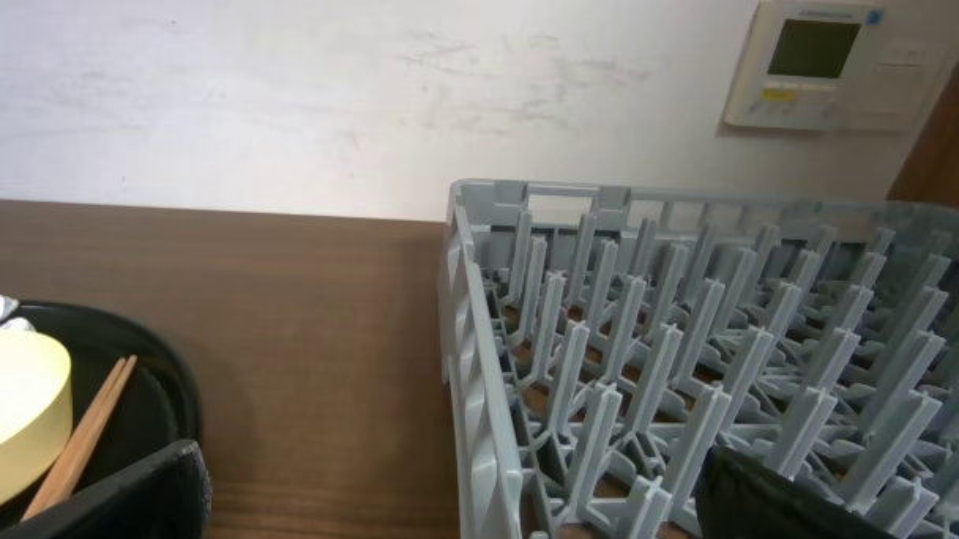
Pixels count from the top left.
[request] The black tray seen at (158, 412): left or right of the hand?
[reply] left
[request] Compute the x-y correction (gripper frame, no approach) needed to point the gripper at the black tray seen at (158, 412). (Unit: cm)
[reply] 18.5 cm left, then 13.7 cm down
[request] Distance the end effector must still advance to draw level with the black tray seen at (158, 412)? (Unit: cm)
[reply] 18.4 cm
